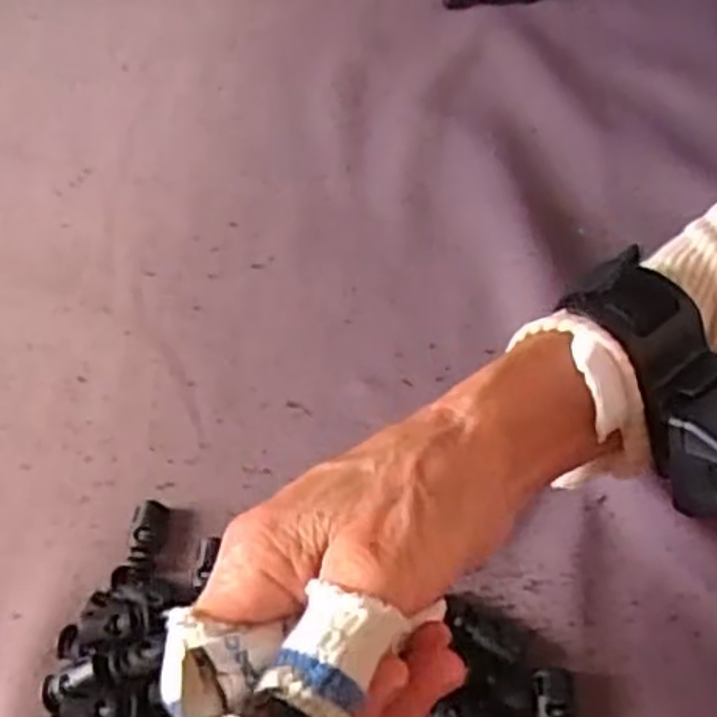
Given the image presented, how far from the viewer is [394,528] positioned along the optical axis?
24.8 cm

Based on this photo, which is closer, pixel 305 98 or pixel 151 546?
pixel 151 546

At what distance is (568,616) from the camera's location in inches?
14.42

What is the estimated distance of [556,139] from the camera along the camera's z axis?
482mm

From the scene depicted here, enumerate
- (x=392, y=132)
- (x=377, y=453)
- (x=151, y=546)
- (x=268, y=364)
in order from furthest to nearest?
(x=392, y=132)
(x=268, y=364)
(x=151, y=546)
(x=377, y=453)

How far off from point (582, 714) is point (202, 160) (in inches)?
12.95

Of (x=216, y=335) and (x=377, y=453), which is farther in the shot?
(x=216, y=335)

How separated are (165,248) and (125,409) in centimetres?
9.1

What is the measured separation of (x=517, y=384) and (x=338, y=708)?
10.8 cm

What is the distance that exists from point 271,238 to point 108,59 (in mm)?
187

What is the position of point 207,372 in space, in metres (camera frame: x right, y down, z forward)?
(-0.072, 0.005, 0.427)

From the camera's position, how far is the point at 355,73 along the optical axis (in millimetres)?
514

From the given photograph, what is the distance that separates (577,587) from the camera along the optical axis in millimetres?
369

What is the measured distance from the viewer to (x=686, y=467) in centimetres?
28.3

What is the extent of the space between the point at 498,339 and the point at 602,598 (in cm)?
12.0

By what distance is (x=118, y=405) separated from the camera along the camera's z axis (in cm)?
42.2

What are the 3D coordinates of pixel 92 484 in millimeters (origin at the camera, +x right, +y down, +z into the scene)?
(-119, 54, 406)

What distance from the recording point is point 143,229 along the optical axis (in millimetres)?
466

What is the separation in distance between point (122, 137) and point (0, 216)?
3.18 inches

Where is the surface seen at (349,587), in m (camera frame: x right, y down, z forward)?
(-0.003, 0.057, 0.239)

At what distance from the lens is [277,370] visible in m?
0.42

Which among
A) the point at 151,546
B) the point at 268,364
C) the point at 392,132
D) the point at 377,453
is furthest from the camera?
the point at 392,132

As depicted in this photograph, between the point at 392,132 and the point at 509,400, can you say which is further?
the point at 392,132
